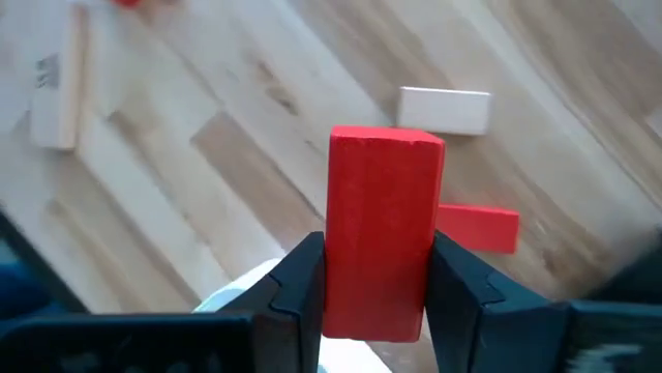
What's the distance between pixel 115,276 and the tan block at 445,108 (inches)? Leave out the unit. 12.5
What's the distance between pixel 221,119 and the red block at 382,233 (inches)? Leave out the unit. 8.8
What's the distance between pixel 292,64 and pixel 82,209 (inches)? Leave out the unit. 9.0
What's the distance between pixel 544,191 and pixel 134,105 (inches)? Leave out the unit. 13.2
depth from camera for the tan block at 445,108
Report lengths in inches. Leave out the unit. 9.5
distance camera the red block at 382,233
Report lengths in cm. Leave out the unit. 8.9
